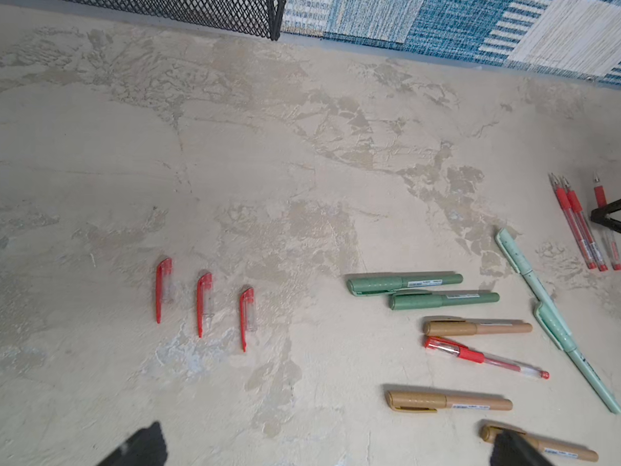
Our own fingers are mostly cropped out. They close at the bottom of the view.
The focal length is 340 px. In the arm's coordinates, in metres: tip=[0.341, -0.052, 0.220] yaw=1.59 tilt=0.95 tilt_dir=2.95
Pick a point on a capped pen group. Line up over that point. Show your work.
Capped pen group: at (403, 282)
Going straight down, the gripper lands at: (250, 440)
Offset right in the image ≈ 0.141 m
Offset up in the image ≈ 0.134 m
Image right, in the arm's axes = (cos(yaw), sin(yaw)) = (cos(1.59), sin(1.59)) = (-0.019, 1.000)
Image up, in the arm's axes = (-sin(yaw), cos(yaw)) = (-1.000, -0.019)
Move = offset right · image right + offset up · image up = 0.141 · (-0.019, 1.000) + 0.134 · (-1.000, -0.019) = (-0.137, 0.138) m
Goal = tip + move = (0.341, -0.052) + (-0.137, 0.138) = (0.204, 0.086) m
Length of the move = √((-0.137)² + 0.138²) = 0.194 m
Lined up already (within 0.02 m)? 0.194 ≥ 0.02, so no
